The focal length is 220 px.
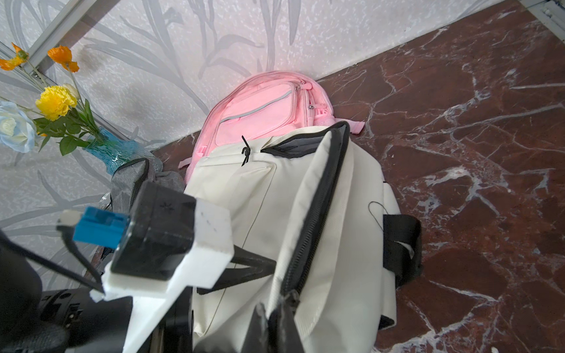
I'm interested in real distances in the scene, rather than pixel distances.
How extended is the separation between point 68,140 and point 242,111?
1.469 feet

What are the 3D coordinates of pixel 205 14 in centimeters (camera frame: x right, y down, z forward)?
(-18.2, -35.3, 52.5)

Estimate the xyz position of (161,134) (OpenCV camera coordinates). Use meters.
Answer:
(-0.464, -0.148, 0.831)

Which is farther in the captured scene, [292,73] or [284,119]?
[292,73]

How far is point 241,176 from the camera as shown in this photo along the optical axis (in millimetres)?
350

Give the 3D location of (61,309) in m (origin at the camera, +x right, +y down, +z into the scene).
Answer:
(-0.140, 0.079, 0.129)

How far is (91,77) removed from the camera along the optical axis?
2.176ft

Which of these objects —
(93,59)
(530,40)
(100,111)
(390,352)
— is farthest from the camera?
(100,111)

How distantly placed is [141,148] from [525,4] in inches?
37.03

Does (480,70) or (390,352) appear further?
(480,70)

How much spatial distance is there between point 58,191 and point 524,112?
3.584 ft

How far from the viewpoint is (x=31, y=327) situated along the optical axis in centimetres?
11.1

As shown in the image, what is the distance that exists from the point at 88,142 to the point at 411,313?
2.605ft

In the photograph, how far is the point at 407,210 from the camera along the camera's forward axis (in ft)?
1.078

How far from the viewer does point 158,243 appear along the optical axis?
8.8 cm

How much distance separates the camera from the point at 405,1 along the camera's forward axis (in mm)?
491

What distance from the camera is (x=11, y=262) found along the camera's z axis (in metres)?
0.098

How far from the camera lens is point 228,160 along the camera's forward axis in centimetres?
37.6

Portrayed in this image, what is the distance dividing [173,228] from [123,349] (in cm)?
9.5

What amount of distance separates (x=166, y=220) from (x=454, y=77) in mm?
504

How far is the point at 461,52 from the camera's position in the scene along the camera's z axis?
432mm

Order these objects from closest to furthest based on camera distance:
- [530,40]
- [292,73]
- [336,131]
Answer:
[336,131] < [530,40] < [292,73]

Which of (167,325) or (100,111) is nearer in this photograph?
(167,325)
